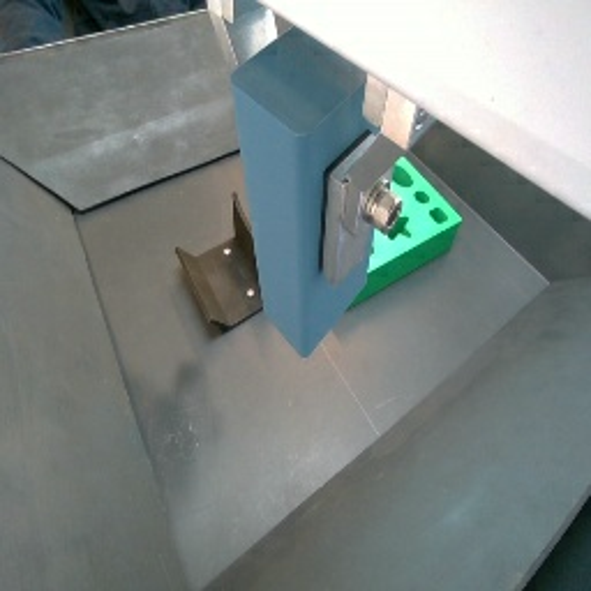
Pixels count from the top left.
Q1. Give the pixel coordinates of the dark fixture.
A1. (220, 268)

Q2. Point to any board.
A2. (416, 236)

